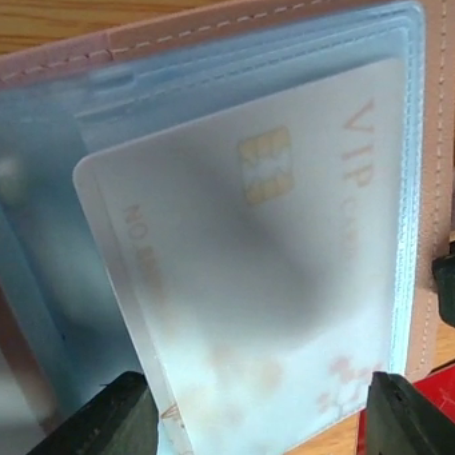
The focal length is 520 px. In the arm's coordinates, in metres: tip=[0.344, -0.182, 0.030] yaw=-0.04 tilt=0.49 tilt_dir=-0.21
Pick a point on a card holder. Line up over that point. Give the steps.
Card holder: at (279, 120)
Going straight down, the gripper lands at: (246, 375)
Offset right in the picture ≈ 0.008 m
Offset up in the picture ≈ 0.049 m
Picture right, in the arm's axes = (cos(yaw), sin(yaw)) = (cos(-0.04), sin(-0.04)) = (0.999, -0.040)
Picture up, in the arm's axes = (-sin(yaw), cos(yaw)) = (0.040, 0.999)
Move = offset right × picture right + offset up × picture up = 0.008 × (0.999, -0.040) + 0.049 × (0.040, 0.999) = (0.010, 0.049) m
Target = tip + move = (0.344, -0.182) + (0.010, 0.049) = (0.354, -0.133) m
Length of the move = √(0.010² + 0.049²) = 0.050 m
Lined up to begin with (within 0.02 m)? 0.050 ≥ 0.02, so no
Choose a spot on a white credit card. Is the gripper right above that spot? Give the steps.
White credit card: at (243, 223)
Going straight down, the gripper lands at: (246, 375)
Offset right in the picture ≈ 0.001 m
Offset up in the picture ≈ 0.033 m
Picture right, in the arm's axes = (cos(yaw), sin(yaw)) = (cos(-0.04), sin(-0.04)) = (0.999, -0.040)
Picture up, in the arm's axes = (-sin(yaw), cos(yaw)) = (0.040, 0.999)
Move = offset right × picture right + offset up × picture up = 0.001 × (0.999, -0.040) + 0.033 × (0.040, 0.999) = (0.002, 0.033) m
Target = tip + move = (0.344, -0.182) + (0.002, 0.033) = (0.346, -0.149) m
Length of the move = √(0.002² + 0.033²) = 0.033 m
Lined up (within 0.02 m)? 0.033 ≥ 0.02, so no
